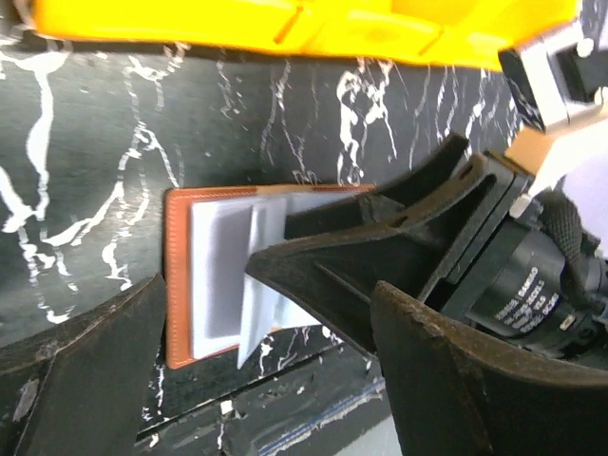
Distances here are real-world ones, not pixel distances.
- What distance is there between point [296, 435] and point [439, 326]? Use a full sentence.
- The segment joining point [296, 435] and point [439, 326] has a length of 29.6cm.
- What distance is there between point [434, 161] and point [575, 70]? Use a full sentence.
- The segment joining point [434, 161] and point [575, 70] has a length of 7.7cm.
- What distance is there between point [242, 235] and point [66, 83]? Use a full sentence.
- The segment joining point [242, 235] and point [66, 83] has a length of 11.9cm.
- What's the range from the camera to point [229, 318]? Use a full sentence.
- From the viewpoint of this photo, point [229, 318] is 25.1cm away.
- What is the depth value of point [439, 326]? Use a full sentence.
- The estimated depth of point [439, 326] from the camera is 9.6cm.
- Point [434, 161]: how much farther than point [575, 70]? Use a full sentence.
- With point [575, 70] set to zero depth, point [434, 161] sits at 6.5cm.
